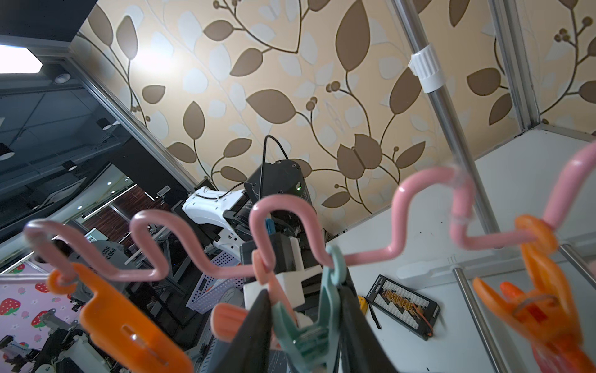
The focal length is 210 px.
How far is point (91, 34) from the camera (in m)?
0.616
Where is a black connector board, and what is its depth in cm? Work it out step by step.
Location: (390, 297)
Opposite edges: (396, 320), (414, 291)
Size in pixels = √((414 − 396)² + (320 − 291)²) = 34 px
Actual size ≈ 6.9 cm
Distance from the camera = focal length × actual size / size in pixels = 210 × 6.9 / 34 = 42.6 cm
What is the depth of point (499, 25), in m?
0.525
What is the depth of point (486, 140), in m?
0.659
